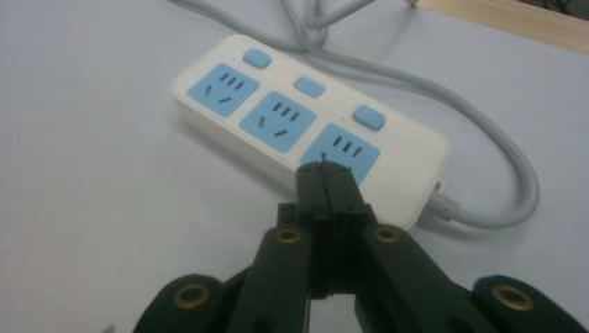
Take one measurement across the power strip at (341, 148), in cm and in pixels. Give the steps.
Physical size ≈ 16.6 cm
Edge pixels: (184, 70), (430, 193)
Size in pixels = sqrt((430 - 184)^2 + (193 - 70)^2) = 275 px
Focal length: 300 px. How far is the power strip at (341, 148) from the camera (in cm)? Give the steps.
Distance from the camera = focal length * physical size / size in pixels = 300 * 16.6 / 275 = 18.1 cm
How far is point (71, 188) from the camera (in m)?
0.18
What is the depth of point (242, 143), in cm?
17.5
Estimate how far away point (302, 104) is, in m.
0.18
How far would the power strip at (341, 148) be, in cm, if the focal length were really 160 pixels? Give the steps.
Distance from the camera = focal length * physical size / size in pixels = 160 * 16.6 / 275 = 9.7 cm
